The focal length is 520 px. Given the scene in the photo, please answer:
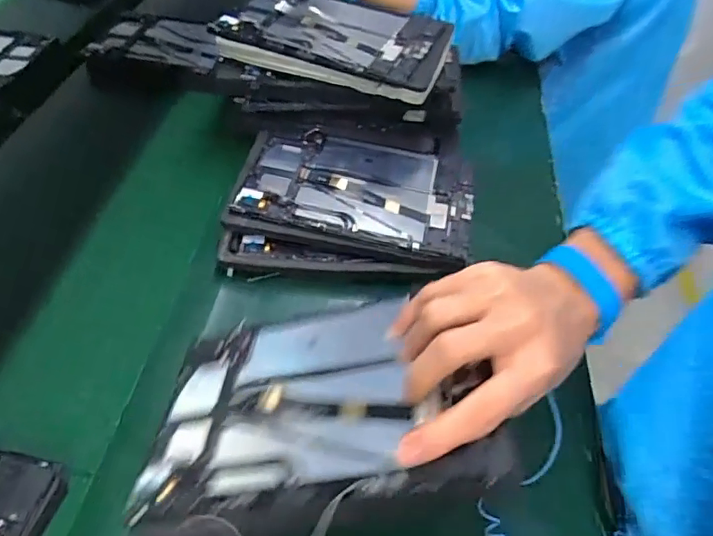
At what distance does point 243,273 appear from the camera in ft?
1.734

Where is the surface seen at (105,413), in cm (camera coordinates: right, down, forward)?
(-21.1, 12.2, 43.8)

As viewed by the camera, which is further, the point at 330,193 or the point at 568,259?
the point at 330,193

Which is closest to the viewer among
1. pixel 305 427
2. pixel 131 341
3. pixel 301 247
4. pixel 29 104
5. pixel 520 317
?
pixel 520 317

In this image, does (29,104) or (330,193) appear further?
(29,104)

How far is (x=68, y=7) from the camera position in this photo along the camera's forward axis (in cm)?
89.4

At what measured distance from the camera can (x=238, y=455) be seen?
0.346 m

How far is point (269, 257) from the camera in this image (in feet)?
1.718

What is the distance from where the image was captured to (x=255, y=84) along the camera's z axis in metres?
0.574

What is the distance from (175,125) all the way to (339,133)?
207 millimetres

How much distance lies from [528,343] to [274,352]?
0.190 m

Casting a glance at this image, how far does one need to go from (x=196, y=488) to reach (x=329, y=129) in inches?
16.47

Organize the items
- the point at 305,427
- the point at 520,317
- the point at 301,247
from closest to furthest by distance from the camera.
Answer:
the point at 520,317, the point at 305,427, the point at 301,247

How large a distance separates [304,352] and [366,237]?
0.543 feet

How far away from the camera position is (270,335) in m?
0.418

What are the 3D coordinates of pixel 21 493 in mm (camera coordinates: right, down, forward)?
(-237, 158, 367)

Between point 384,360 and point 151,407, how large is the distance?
0.664 feet

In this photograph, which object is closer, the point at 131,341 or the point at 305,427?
the point at 305,427

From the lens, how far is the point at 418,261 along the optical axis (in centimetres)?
51.4

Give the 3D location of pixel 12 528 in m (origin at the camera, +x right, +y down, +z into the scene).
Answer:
(-0.233, 0.176, 0.354)

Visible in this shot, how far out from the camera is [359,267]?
0.520 meters

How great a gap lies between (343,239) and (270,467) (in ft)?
0.807

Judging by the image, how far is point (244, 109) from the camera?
60.2 centimetres
